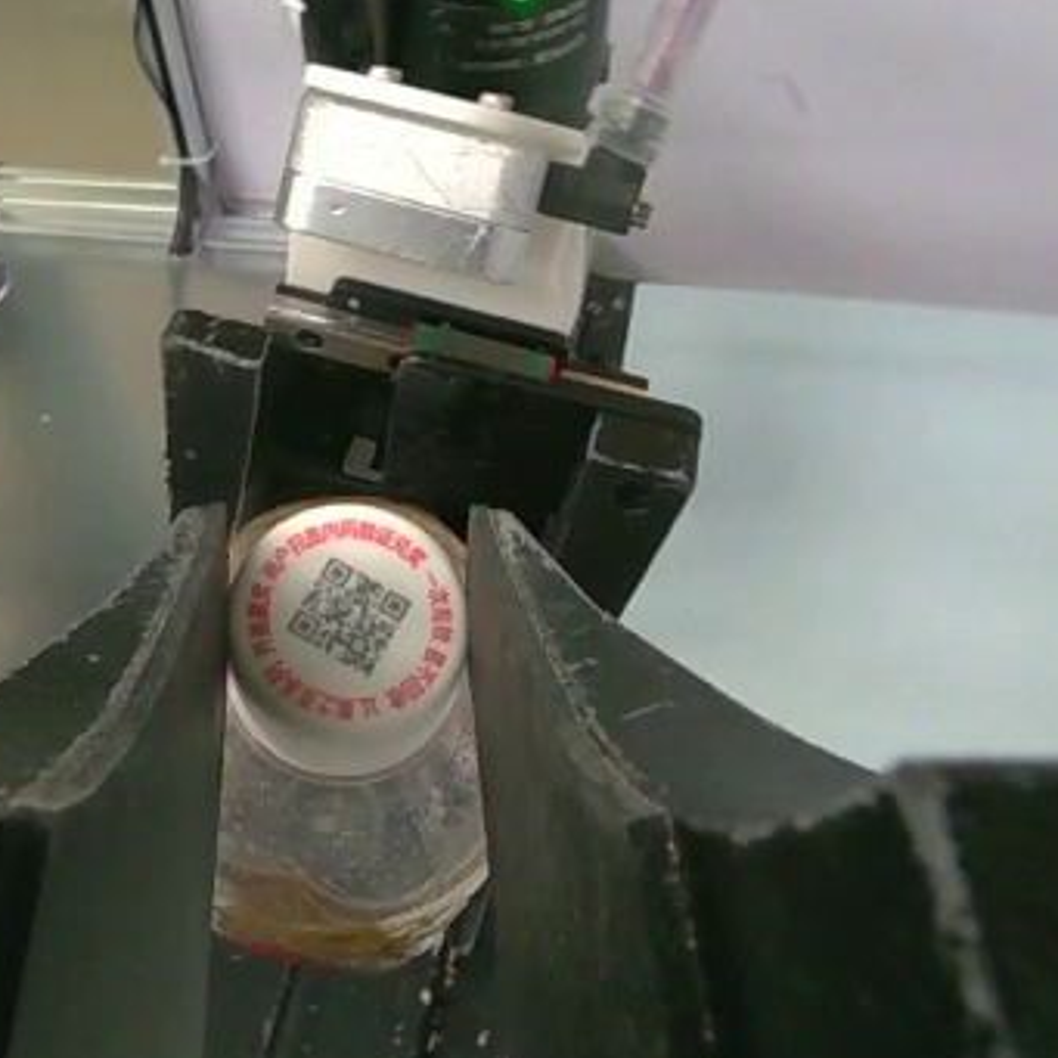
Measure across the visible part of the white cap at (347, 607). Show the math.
Real size: about 3.1 cm
Edges: (347, 504), (347, 774)
Apparent size = 774 - 504 = 270 px
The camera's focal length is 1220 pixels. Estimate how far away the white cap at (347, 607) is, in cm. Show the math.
Distance from the camera = focal length * real size / apparent size = 1220 * 3.1 / 270 = 14.0 cm
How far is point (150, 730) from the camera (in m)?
0.082
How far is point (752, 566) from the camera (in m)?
0.647
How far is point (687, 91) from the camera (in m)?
0.787
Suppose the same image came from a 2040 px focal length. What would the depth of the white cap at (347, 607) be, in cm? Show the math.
Distance from the camera = focal length * real size / apparent size = 2040 * 3.1 / 270 = 23.4 cm
